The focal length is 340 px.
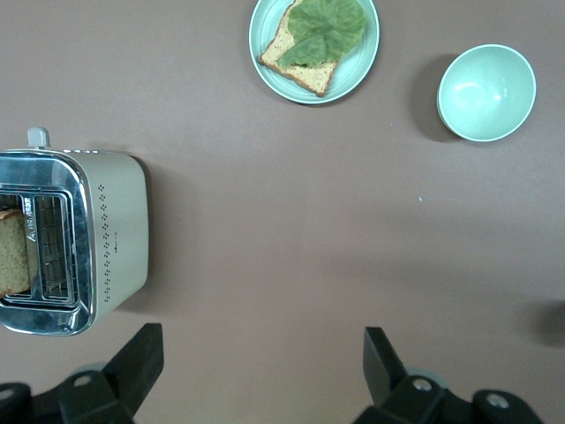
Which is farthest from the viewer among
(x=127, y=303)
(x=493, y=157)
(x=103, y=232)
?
(x=127, y=303)

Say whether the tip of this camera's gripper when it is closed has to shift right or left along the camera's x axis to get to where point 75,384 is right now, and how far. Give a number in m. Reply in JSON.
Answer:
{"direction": "left", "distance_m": 0.053}

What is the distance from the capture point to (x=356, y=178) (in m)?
0.57

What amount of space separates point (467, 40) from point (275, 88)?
0.31m

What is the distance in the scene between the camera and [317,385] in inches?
25.23

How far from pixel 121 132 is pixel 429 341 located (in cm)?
65.6

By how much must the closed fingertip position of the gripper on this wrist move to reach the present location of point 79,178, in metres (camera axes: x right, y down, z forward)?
(-0.250, -0.109, 0.264)

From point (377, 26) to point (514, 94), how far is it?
0.23m

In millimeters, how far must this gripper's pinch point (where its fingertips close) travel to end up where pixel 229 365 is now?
540

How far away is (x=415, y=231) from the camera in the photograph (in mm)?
579

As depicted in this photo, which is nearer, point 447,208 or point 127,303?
point 447,208

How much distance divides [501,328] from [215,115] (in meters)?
0.62

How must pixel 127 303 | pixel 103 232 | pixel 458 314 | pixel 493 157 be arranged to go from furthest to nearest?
pixel 127 303 → pixel 458 314 → pixel 493 157 → pixel 103 232

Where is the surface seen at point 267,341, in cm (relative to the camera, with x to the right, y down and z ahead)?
(-3.2, 23.3, 63.3)

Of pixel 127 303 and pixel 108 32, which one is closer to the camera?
pixel 108 32

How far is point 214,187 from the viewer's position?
0.59 meters

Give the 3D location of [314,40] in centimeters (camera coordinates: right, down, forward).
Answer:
(4.4, -26.3, 51.0)

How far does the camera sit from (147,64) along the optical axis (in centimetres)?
56.5

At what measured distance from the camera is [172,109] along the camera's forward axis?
0.57 metres

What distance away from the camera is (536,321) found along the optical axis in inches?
23.26

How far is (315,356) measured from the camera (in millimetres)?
631

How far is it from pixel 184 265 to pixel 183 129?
0.787 feet

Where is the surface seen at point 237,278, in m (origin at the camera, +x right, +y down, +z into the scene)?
(-0.087, 0.113, 0.617)

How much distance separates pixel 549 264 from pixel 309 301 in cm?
41.2

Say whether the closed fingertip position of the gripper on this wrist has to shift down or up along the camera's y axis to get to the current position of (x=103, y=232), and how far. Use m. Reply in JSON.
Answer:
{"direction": "up", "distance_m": 0.039}

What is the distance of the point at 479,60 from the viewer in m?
0.51

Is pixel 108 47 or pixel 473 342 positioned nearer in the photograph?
pixel 108 47
